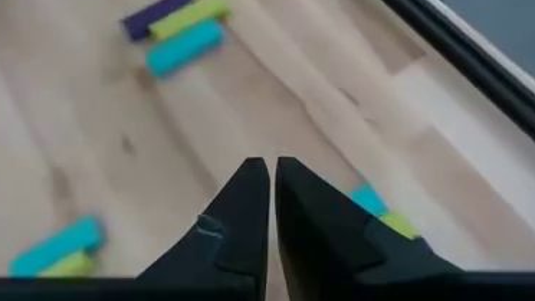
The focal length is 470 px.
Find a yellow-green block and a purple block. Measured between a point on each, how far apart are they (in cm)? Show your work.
Yellow-green block: at (210, 6), depth ≈ 46.4 cm
Purple block: at (137, 23), depth ≈ 46.8 cm
Gap in the image plane ≈ 7.5 cm
Depth gap = 46.8 − 46.4 = 0.4 cm
Straight-line distance = √(gap in the image plane² + depth gap²) = √(7.5² + 0.4²) = 7.5 cm
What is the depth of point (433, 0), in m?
0.431
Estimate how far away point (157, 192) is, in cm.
39.7
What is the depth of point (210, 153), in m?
0.406
